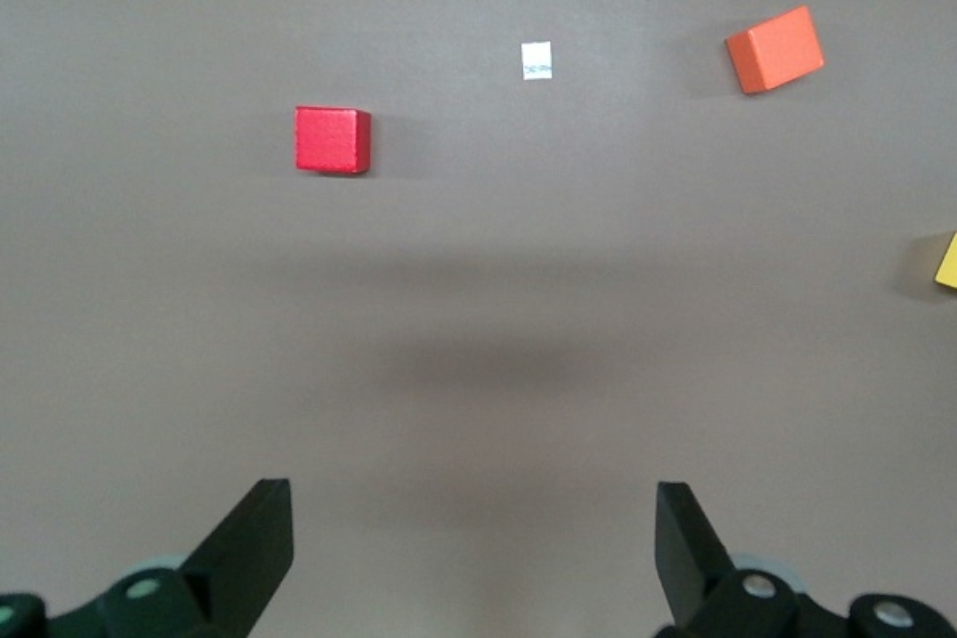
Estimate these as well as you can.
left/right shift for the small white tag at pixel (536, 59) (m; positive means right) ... +0.028
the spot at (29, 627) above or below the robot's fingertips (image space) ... below
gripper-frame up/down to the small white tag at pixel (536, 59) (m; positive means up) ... +0.201
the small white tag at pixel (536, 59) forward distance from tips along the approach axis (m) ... 0.376
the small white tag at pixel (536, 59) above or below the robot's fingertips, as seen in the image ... above
